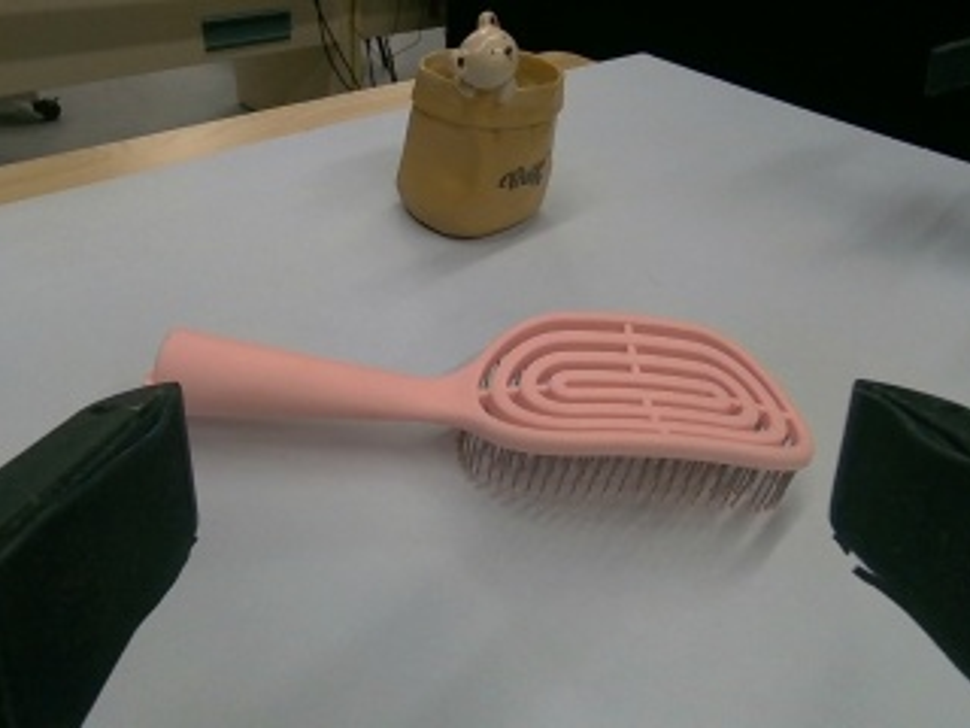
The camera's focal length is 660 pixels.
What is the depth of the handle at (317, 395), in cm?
21.4
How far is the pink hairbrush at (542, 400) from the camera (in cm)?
21.9
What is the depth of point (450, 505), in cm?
22.0
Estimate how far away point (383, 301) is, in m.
0.304
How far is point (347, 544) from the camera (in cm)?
20.5
